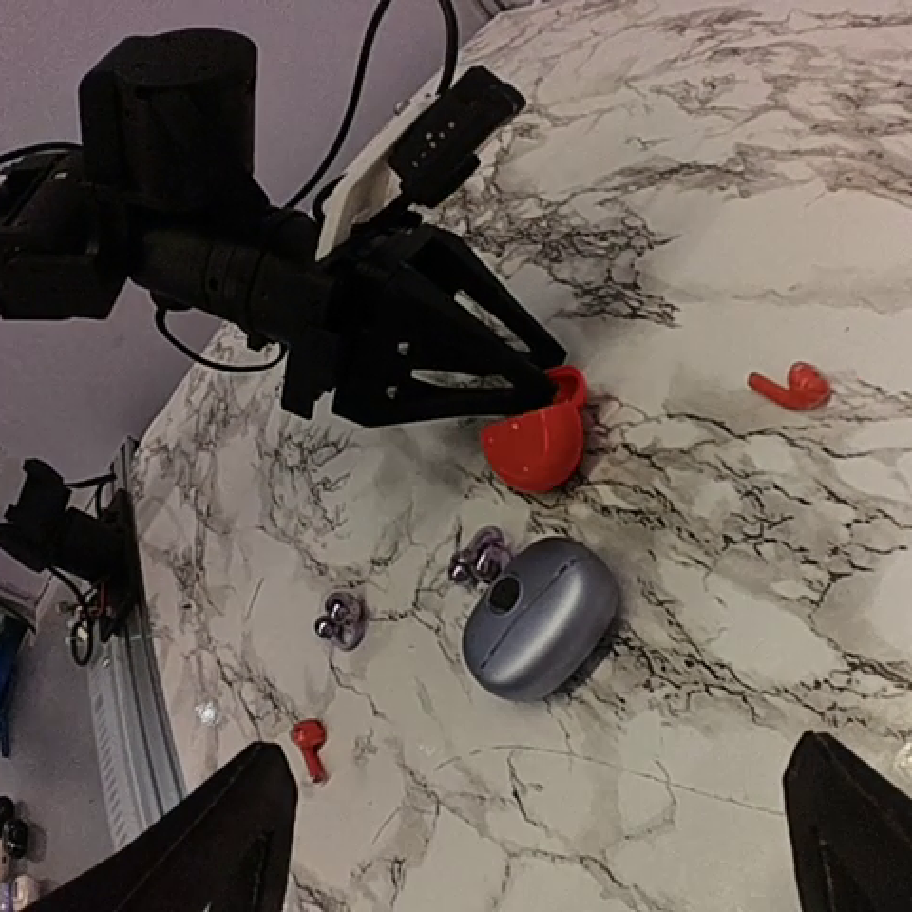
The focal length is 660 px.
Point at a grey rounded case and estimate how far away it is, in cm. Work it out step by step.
Pixel: (542, 616)
Edges: (484, 687), (594, 554)
Apparent span = √((594 - 484)² + (687 - 554)²) = 173 px
Physical span ≈ 6.1 cm
Distance from the camera = focal length · physical span / apparent span = 660 · 6.1 / 173 = 23.3 cm
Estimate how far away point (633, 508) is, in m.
0.251
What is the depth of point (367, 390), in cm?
25.7
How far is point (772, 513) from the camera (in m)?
0.216
